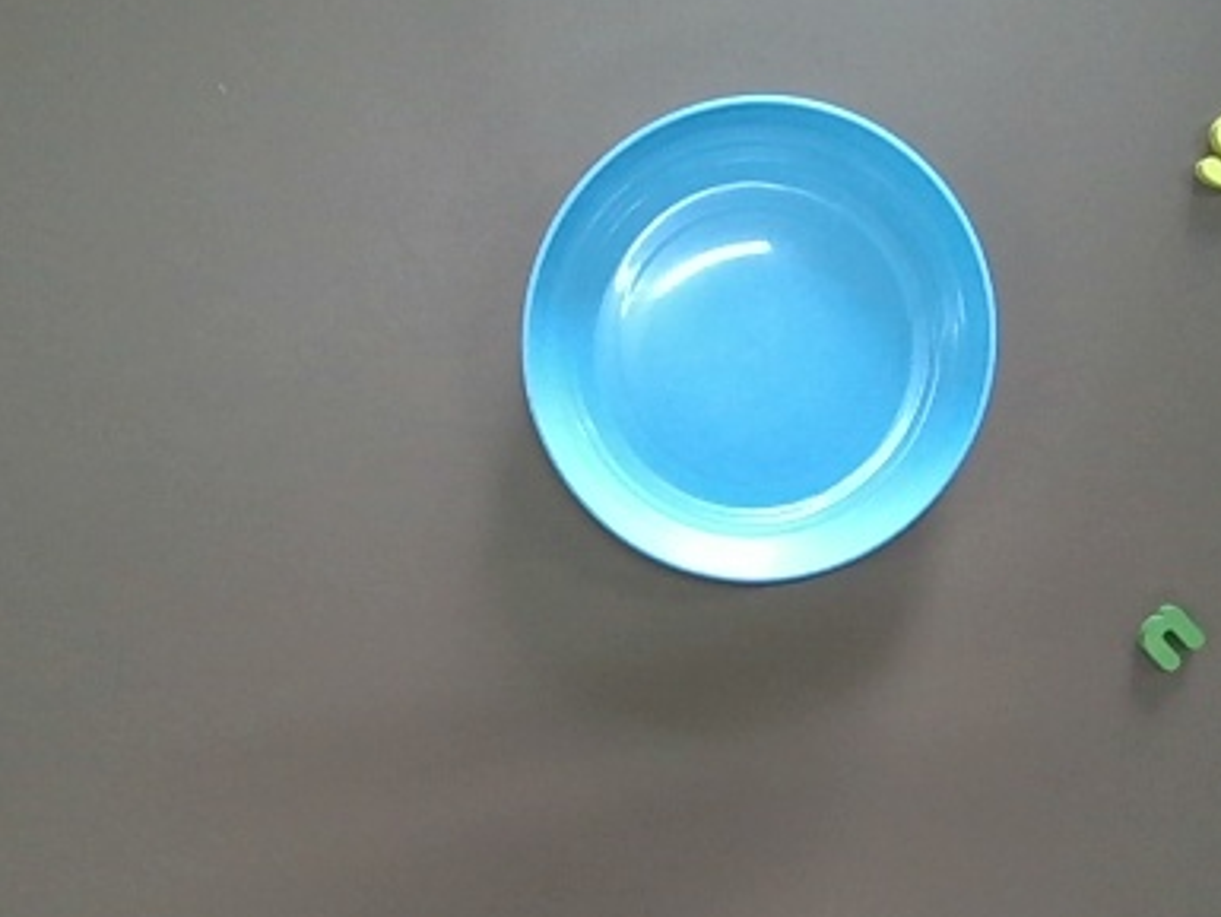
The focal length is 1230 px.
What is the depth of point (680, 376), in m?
0.528
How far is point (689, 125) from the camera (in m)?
0.496
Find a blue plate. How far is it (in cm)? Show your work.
Position in the image: (762, 309)
Opposite edges: (759, 96), (759, 579)
Size in pixels = 579 - 96 = 483 px
Actual size ≈ 19.6 cm
Depth = focal length * actual size / size in pixels = 1230 * 19.6 / 483 = 49.9 cm
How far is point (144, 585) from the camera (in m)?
0.546
